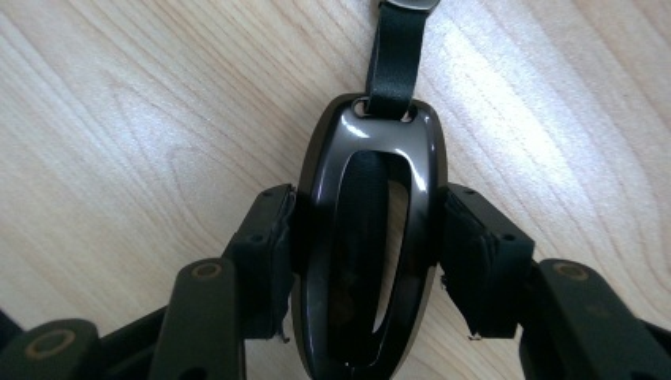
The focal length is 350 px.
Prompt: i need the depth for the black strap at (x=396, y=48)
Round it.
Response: Roughly 8 cm.

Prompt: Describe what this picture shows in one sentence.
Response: A black gripper holds a shiny dark oval case with a black strap over a light wood-grain surface.

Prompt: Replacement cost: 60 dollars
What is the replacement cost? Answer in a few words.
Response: 60 dollars

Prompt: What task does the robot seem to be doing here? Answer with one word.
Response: Grasping

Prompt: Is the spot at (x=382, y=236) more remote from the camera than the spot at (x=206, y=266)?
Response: Yes.

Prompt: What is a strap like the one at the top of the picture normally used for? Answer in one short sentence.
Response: It is used to hang, carry or attach something.

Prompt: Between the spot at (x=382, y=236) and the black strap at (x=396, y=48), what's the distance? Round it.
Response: Roughly 5 cm.

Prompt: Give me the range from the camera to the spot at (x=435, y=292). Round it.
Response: Roughly 12 cm.

